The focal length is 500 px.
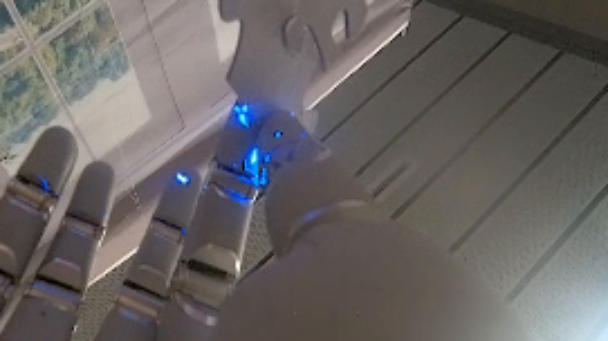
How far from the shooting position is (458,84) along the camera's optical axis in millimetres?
2111

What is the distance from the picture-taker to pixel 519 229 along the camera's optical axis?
1.726 m

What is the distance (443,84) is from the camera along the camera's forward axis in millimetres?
2120

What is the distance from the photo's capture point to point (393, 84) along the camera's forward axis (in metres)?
2.149

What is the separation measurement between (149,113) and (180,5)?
152 mm

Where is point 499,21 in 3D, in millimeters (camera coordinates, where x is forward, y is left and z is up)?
(2245, -683, 487)

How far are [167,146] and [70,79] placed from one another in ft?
0.716

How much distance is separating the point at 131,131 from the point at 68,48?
0.545 feet

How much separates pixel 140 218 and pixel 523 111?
60.59 inches

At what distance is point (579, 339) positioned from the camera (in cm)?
151.0

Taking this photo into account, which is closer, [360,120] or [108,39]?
[108,39]

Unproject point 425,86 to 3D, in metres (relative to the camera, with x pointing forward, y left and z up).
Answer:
(2.122, -0.415, 0.268)

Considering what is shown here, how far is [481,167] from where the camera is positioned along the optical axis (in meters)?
1.872

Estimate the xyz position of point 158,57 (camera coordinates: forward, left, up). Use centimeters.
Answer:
(75.7, 22.1, 15.6)

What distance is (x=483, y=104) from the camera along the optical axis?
2038 mm

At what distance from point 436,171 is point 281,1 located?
1.764 m

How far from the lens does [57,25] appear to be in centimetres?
61.5

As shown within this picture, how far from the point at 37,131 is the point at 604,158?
1759 millimetres

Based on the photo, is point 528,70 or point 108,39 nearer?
point 108,39

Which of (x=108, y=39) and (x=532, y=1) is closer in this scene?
(x=108, y=39)

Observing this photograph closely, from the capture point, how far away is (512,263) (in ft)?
5.427
